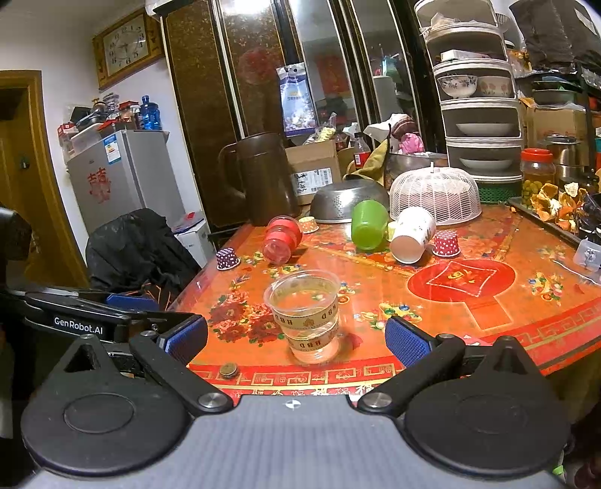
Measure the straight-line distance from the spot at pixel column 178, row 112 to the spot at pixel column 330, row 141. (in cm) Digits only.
91.4
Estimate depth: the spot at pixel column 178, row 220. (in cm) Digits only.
177.9
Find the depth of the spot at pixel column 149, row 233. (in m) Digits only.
1.148
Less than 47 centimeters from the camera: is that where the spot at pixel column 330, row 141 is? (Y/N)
N.
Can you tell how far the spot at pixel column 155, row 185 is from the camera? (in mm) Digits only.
1551
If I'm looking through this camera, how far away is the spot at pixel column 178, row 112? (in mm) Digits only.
1236
